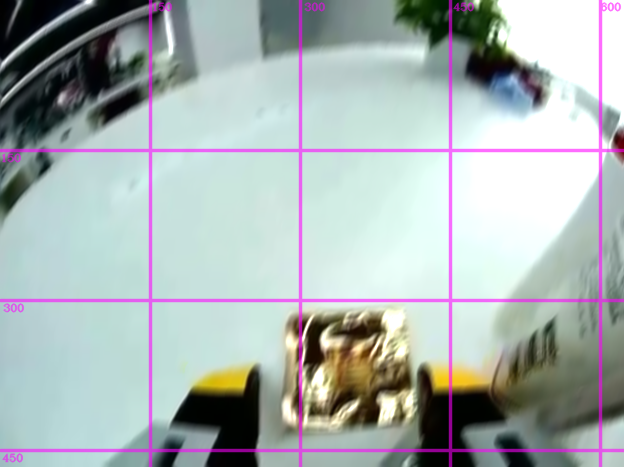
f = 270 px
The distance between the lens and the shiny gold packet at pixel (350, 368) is 12cm.
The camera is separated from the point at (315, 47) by 230cm.
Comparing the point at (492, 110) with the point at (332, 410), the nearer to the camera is the point at (332, 410).
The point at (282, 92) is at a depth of 45cm.
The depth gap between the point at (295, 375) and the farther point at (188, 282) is 5cm.
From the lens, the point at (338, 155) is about 26cm away.
